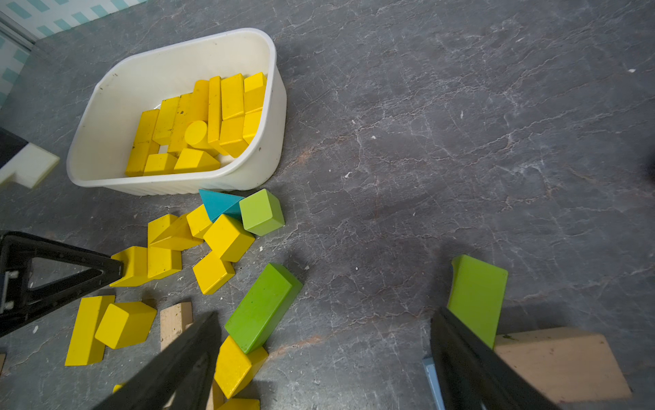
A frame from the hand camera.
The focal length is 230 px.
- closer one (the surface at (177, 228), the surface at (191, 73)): the surface at (177, 228)
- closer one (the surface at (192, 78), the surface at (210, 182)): the surface at (210, 182)
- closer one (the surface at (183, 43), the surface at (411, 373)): the surface at (411, 373)
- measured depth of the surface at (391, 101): 253 millimeters
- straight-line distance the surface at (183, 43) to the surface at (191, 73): 33 millimeters
